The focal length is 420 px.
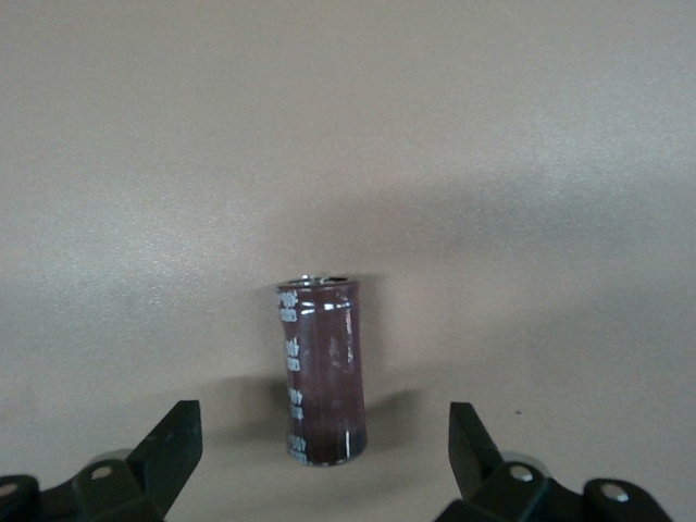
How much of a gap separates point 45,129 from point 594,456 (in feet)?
0.83

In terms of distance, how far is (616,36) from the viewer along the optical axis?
0.524 feet

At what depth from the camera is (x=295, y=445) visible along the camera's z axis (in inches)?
5.58

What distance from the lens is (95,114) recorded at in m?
0.16

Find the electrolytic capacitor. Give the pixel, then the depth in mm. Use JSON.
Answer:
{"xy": [321, 372], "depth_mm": 138}

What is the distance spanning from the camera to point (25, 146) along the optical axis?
160mm

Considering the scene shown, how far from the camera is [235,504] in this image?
0.17m

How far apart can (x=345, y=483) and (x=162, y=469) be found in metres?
0.08

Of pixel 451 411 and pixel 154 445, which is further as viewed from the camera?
pixel 451 411

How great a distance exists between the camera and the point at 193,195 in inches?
6.38

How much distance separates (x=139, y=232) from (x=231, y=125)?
5.4cm

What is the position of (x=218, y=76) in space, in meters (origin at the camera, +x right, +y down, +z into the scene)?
(-0.051, -0.072, 0.159)

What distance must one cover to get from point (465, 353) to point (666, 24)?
0.483 feet

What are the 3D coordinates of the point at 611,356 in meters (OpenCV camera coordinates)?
(0.104, 0.036, 0.167)

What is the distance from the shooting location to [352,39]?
15.9 centimetres

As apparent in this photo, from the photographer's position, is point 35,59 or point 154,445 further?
point 35,59

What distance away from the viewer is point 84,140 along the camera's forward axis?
160 mm

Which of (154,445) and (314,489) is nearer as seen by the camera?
(154,445)
